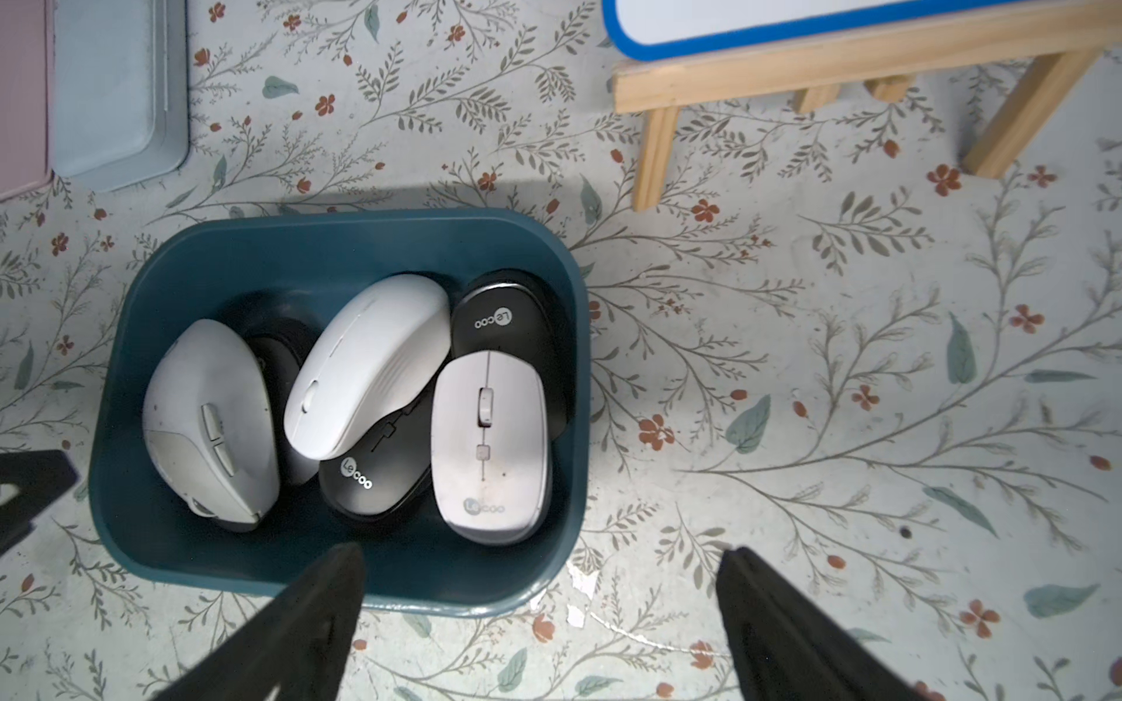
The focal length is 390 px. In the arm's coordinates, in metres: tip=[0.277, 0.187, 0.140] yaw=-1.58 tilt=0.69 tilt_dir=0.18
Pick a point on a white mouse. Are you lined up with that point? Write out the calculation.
White mouse: pixel (370, 365)
Spot straight below the gripper: (571, 515)
Error right in the picture ≈ -0.101 m
Error up in the picture ≈ 0.060 m
Picture right, in the arm's axes = (cos(yaw), sin(yaw)) = (cos(-1.58), sin(-1.58)) = (-0.009, -1.000)
Picture up, in the arm's axes = (-sin(yaw), cos(yaw)) = (1.000, -0.009)
Move = error right × picture right + error up × picture up = -0.101 × (-0.009, -1.000) + 0.060 × (1.000, -0.009) = (0.061, 0.100) m
New position = tip + move = (0.277, 0.187) + (0.061, 0.100) = (0.338, 0.287) m
Distance to move = √(0.061² + 0.100²) = 0.117 m
Lined up (within 0.02 m)? 0.117 ≥ 0.02, so no
